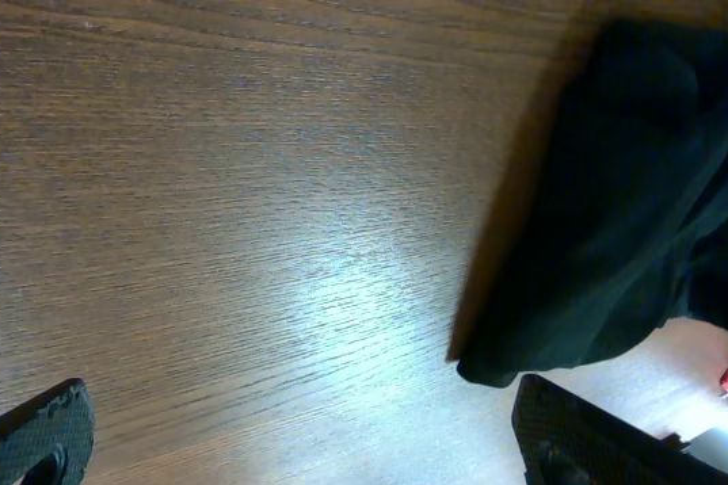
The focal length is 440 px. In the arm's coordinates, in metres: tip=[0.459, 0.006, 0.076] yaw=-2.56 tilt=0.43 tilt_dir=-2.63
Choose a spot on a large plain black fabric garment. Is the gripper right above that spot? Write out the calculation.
Large plain black fabric garment: at (622, 262)
Spot straight below the gripper: (208, 238)
Error right in the picture ≈ 0.221 m
Error up in the picture ≈ -0.047 m
Picture right, in the arm's axes = (cos(yaw), sin(yaw)) = (cos(-2.56), sin(-2.56)) = (-0.836, -0.549)
Picture up, in the arm's axes = (-sin(yaw), cos(yaw)) = (0.549, -0.836)
Move = error right * picture right + error up * picture up = 0.221 * (-0.836, -0.549) + (-0.047) * (0.549, -0.836) = (-0.211, -0.082) m
Goal = tip + move = (0.459, 0.006) + (-0.211, -0.082) = (0.248, -0.076) m
Distance to move = sqrt((-0.211)^2 + (-0.082)^2) = 0.226 m
Lined up (within 0.02 m)? 0.226 >= 0.02, so no
